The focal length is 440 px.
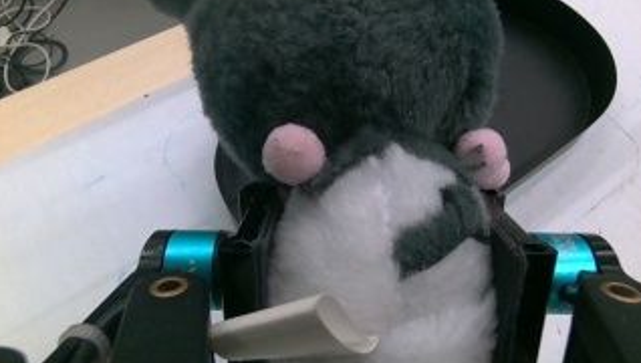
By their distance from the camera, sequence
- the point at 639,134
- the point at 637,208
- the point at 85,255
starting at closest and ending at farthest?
the point at 85,255 < the point at 637,208 < the point at 639,134

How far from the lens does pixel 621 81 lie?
339 millimetres

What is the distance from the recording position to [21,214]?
0.877ft

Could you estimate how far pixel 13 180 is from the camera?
27.8 cm

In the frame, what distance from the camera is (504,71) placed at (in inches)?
13.29

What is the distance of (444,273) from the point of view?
81mm

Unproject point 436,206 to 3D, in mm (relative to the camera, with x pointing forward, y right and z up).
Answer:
(83, 22, -5)

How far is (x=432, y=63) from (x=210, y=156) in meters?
0.228

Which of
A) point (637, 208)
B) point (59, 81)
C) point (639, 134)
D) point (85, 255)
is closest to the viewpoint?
point (85, 255)

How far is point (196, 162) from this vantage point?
0.290 m

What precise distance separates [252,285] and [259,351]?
0.043 feet

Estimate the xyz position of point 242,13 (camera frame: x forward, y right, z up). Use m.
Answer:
(0.084, -0.015, 0.032)

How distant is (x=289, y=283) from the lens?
85 millimetres

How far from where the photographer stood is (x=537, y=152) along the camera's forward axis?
0.303 meters

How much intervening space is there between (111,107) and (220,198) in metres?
0.128

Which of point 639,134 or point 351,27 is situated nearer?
point 351,27

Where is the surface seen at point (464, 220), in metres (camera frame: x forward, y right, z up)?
(0.083, 0.028, -0.008)

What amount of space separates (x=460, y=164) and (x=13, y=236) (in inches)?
10.84

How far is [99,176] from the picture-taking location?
282 millimetres

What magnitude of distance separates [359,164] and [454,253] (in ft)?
0.081

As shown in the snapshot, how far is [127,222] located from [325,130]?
21.9 cm

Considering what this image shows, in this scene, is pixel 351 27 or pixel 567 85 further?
pixel 567 85

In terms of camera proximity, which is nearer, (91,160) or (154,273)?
(154,273)
